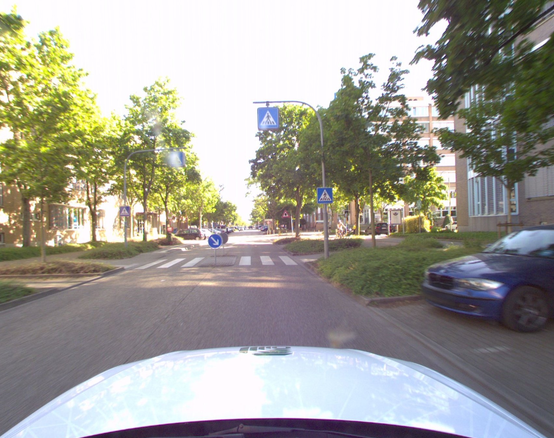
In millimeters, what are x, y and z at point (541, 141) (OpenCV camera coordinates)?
(8877, -2569, 11200)

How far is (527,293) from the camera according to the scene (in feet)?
14.4

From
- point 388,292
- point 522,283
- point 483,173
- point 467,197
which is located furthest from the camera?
point 467,197

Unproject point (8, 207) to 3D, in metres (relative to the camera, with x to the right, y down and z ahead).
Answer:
(-19.22, -0.83, 21.54)

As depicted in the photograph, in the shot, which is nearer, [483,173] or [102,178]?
[483,173]

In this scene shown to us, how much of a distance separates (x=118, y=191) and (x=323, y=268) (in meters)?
23.9

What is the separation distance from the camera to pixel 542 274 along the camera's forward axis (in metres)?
4.47

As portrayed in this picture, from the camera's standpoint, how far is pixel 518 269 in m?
4.47

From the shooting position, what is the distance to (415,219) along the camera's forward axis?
28343mm

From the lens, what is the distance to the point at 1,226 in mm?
20833

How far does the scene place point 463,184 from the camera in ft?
91.0

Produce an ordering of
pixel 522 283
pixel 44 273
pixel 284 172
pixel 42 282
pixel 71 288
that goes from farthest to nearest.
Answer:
1. pixel 284 172
2. pixel 44 273
3. pixel 42 282
4. pixel 71 288
5. pixel 522 283

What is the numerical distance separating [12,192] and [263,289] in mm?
23930

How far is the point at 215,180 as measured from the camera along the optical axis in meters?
47.1

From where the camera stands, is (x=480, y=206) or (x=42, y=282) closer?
(x=42, y=282)

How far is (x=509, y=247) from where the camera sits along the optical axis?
5.44 meters

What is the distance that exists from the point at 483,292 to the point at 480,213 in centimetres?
2403

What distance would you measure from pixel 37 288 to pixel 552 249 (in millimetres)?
10765

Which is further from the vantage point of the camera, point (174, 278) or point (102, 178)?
point (102, 178)

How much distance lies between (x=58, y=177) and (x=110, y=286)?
741 centimetres

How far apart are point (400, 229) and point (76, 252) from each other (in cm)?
2702

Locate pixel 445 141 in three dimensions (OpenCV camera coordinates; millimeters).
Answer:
(6079, -2758, 11884)

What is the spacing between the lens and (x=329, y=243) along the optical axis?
18.2 meters
